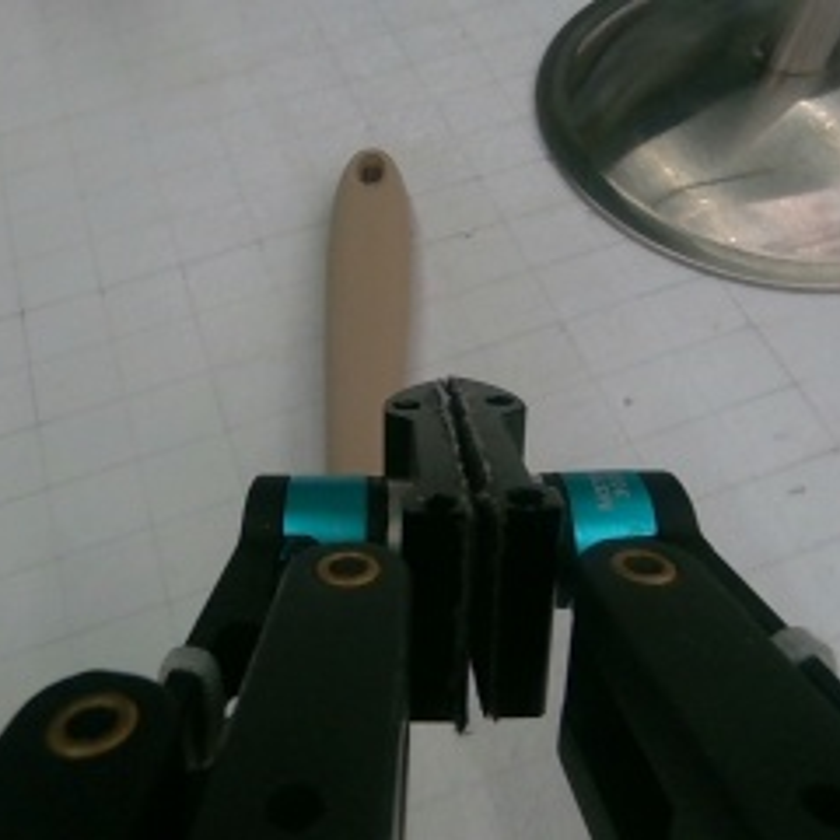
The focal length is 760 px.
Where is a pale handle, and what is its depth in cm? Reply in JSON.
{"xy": [369, 253], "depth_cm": 20.8}
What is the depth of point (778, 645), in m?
0.063
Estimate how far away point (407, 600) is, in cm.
6.6
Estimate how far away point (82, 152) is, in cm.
24.5
